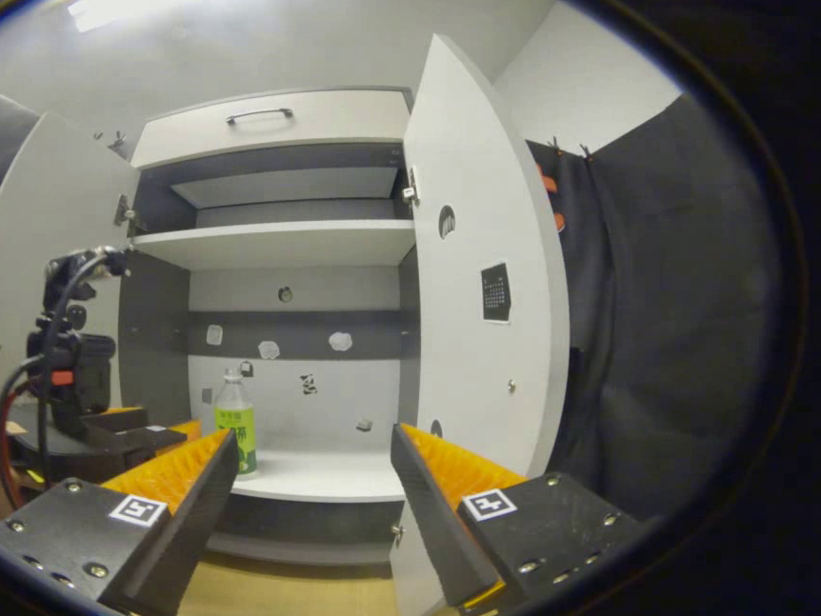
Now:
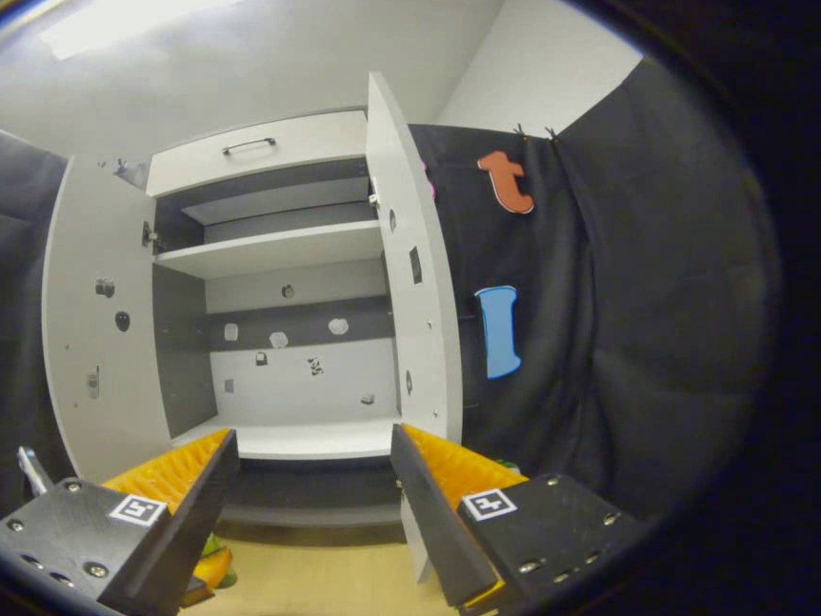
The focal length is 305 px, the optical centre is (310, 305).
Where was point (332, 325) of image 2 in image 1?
[334, 339]
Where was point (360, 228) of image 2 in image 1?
[385, 227]
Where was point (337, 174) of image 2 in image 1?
[362, 161]
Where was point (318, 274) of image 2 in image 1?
[323, 277]
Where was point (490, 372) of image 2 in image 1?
hidden
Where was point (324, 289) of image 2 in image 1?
[328, 297]
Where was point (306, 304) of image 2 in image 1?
[305, 311]
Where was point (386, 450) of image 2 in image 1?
[384, 495]
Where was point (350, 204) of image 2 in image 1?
[371, 199]
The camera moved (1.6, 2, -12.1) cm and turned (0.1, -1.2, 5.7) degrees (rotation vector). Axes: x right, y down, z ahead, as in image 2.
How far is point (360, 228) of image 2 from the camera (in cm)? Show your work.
Same point in image 1: (385, 227)
Lens distortion: too large to triangulate
Estimated depth ≈ 53.3 cm
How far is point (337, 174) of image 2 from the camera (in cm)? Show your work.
Same point in image 1: (362, 161)
Lens distortion: too large to triangulate
Estimated depth ≈ 60.8 cm
